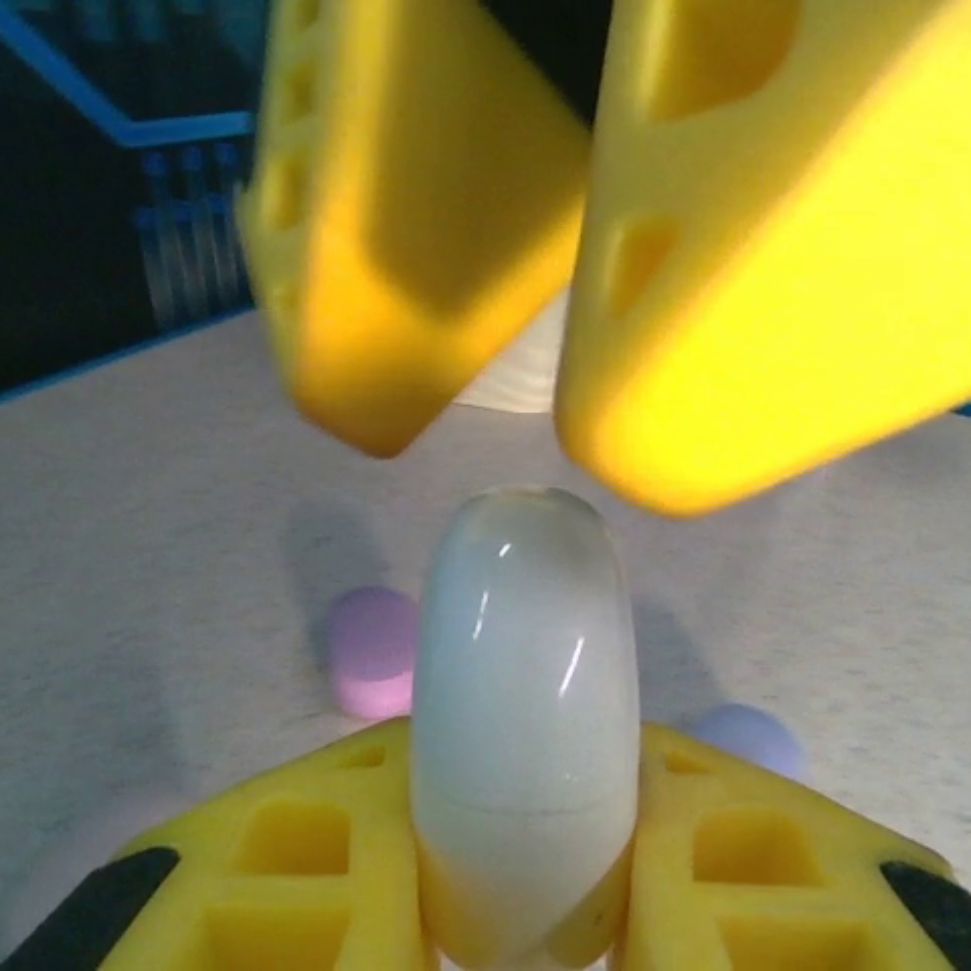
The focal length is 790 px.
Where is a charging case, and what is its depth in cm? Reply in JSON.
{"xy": [526, 709], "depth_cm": 6.0}
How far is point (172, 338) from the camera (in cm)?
66.0
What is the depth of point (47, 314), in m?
0.584
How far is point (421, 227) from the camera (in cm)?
9.4
